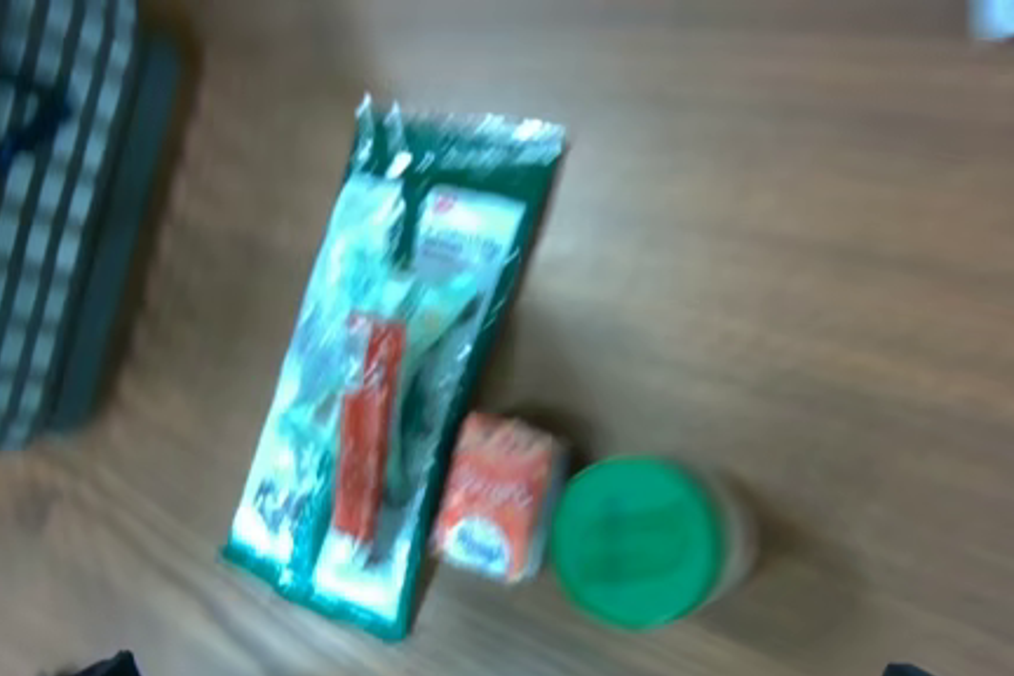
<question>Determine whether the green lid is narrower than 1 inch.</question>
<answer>No.</answer>
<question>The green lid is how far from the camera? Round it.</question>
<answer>11 inches.</answer>
